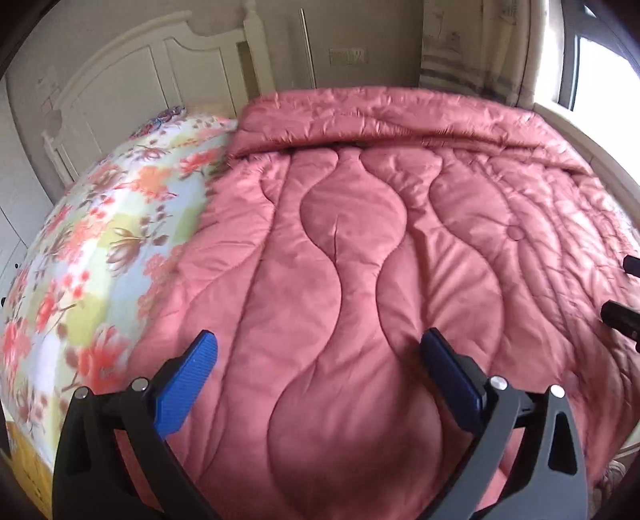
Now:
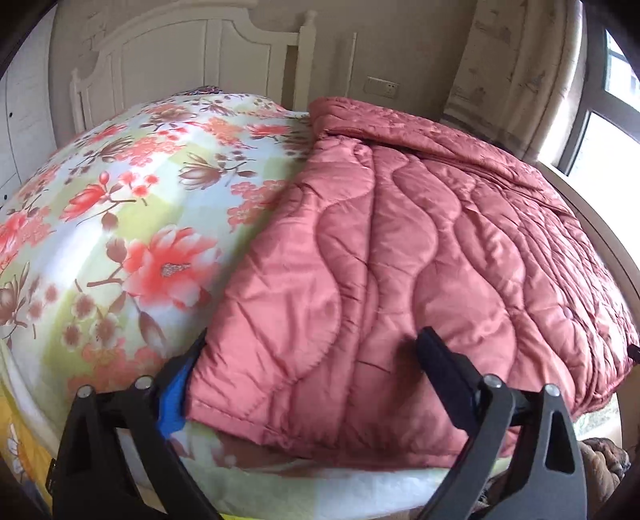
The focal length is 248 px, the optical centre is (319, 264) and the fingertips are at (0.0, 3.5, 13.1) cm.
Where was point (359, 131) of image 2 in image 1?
[271, 143]
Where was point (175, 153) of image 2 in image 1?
[103, 235]
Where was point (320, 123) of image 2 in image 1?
[229, 146]
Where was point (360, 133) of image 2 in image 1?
[272, 144]
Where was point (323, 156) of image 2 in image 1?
[217, 203]
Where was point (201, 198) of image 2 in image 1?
[122, 285]
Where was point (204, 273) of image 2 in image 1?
[121, 377]
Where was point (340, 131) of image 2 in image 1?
[247, 151]
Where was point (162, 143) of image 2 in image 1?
[92, 226]
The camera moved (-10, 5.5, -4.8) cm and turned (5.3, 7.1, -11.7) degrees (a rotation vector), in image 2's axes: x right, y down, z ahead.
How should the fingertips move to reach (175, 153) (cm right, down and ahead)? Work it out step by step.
Match in image 1: (103, 235)
Lens distortion: too large to triangulate
Depth by eye: about 22.0 cm
Right of the camera: about -15.8 cm
Down from the camera: about -12.2 cm
From the fingertips = (right, down, depth) - fingertips = (-15.8, -12.2, 22.0) - (0.0, 3.5, 13.1) = (-15.8, -15.7, 8.9) cm
Between the fingers? no
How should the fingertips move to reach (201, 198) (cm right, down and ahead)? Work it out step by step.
Match in image 1: (122, 285)
Lens distortion: too large to triangulate
Depth by eye: about 20.0 cm
Right of the camera: about -10.6 cm
Down from the camera: about -6.0 cm
From the fingertips = (right, down, depth) - fingertips = (-10.6, -6.0, 20.0) - (0.0, 3.5, 13.1) = (-10.6, -9.5, 6.9) cm
Between the fingers? no
